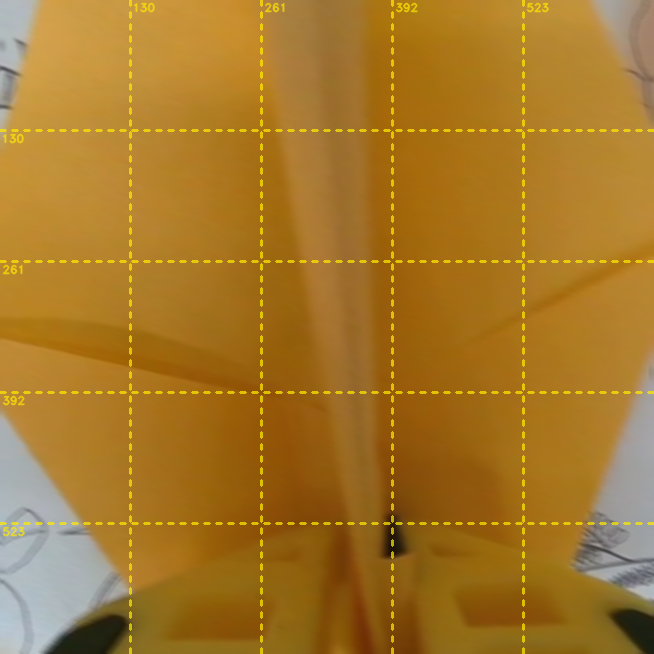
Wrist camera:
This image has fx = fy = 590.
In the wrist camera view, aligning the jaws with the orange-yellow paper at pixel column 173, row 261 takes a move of 28 mm left and 43 mm up.
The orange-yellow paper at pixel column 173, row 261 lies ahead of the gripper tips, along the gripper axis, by 12 mm.
